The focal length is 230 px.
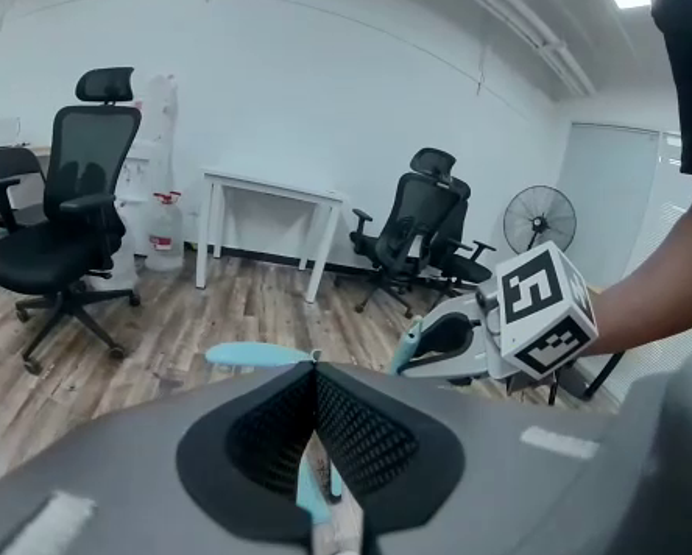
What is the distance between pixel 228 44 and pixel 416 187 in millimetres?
1615

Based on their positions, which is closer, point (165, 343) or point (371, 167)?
point (165, 343)

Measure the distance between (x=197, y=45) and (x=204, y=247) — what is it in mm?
1442

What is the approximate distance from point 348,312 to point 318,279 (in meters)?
0.317

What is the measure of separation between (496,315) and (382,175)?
5.986ft

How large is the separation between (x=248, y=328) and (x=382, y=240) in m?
0.969

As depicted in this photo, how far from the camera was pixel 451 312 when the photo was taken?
277 millimetres

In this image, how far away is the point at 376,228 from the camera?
2.020 metres

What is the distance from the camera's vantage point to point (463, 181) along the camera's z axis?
2.044m

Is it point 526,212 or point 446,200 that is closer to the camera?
point 446,200

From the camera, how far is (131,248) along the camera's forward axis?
98.9cm

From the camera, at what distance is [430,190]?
1362mm

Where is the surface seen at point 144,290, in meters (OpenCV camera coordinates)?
(-1.162, 0.105, 1.079)

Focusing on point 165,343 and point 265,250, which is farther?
point 265,250

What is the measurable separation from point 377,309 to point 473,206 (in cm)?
145.4

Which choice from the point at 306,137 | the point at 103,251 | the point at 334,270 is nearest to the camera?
the point at 103,251

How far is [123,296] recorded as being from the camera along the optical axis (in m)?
0.895

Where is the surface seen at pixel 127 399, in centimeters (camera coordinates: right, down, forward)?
(-76.6, 47.6, 59.4)

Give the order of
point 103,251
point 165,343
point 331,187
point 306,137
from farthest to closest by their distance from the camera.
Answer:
point 331,187 → point 306,137 → point 165,343 → point 103,251

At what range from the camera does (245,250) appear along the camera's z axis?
5.872 feet

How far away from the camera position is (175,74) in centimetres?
100.2

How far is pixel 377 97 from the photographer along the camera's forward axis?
150.8 cm

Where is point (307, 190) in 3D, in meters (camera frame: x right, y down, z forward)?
(-0.199, -0.467, 1.203)
